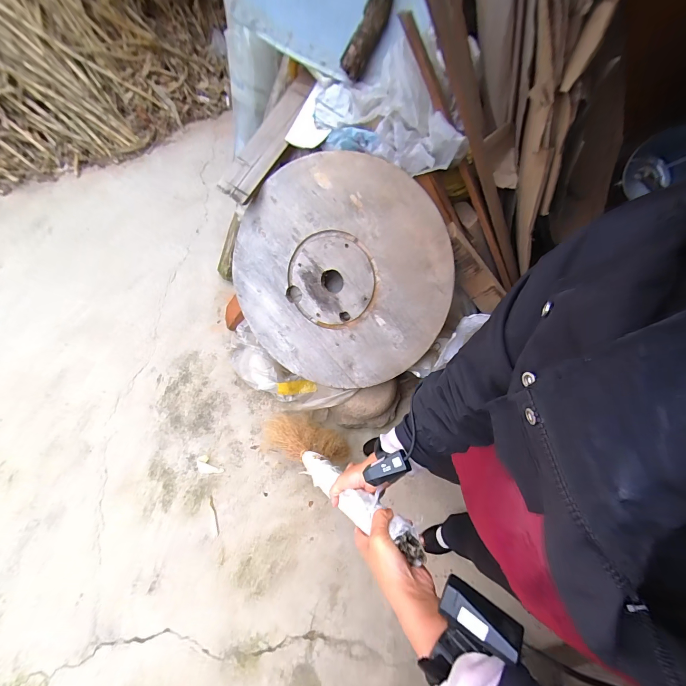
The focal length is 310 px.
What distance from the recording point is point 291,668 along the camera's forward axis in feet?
3.155

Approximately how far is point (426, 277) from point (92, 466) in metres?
1.461

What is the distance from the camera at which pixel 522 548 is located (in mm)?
518

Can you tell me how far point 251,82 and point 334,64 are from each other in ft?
1.864

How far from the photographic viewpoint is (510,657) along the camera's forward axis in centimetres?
26.3

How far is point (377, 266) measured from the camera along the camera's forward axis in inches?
39.69

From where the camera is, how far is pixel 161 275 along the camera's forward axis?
176.0cm

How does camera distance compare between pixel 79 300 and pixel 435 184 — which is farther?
pixel 79 300

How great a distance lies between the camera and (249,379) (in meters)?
1.378

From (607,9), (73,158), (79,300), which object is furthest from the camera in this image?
(73,158)

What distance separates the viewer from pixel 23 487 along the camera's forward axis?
120.6 centimetres

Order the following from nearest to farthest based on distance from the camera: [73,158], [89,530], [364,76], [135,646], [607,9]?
[607,9] → [364,76] → [135,646] → [89,530] → [73,158]

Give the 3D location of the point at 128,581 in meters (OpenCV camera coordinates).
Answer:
(-0.750, 0.834, 1.079)

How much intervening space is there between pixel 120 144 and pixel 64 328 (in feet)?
4.456

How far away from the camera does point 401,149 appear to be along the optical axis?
2.934ft

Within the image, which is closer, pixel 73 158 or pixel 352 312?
pixel 352 312

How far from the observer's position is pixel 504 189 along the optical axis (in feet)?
3.447

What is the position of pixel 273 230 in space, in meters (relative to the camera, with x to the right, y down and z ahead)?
(-0.244, -0.396, 1.081)

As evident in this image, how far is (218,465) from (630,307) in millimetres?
1374

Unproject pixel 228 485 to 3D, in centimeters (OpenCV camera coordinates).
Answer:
(-45.3, 56.4, 121.7)

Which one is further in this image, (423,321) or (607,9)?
(423,321)

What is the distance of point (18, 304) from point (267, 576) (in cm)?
189.1

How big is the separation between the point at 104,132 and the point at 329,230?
2.154 metres
